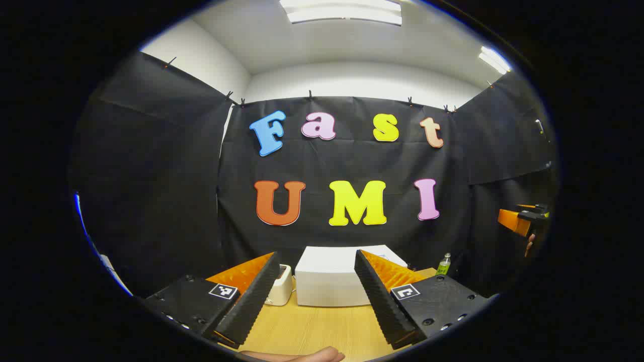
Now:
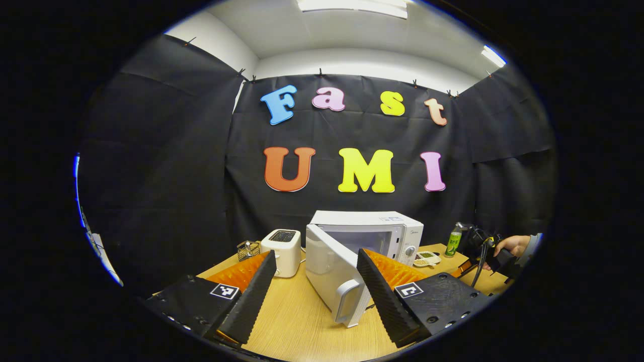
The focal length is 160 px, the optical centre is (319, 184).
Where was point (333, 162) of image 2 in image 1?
[324, 195]
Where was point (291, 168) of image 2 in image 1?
[282, 203]
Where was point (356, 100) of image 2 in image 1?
[348, 126]
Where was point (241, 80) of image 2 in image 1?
[229, 104]
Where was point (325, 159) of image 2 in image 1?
[315, 193]
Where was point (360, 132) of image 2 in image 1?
[352, 162]
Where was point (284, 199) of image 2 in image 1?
[276, 232]
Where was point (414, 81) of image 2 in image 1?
[410, 99]
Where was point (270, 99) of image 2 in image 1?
[259, 127]
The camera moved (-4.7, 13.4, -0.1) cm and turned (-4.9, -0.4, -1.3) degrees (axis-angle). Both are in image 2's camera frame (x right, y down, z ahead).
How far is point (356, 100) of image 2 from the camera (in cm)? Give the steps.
Match in image 1: (348, 126)
Lens distortion: too large to triangulate
Depth by eye ≈ 87.5 cm
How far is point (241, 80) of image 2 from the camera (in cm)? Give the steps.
Match in image 1: (229, 104)
Lens distortion: too large to triangulate
Depth by eye ≈ 81.3 cm
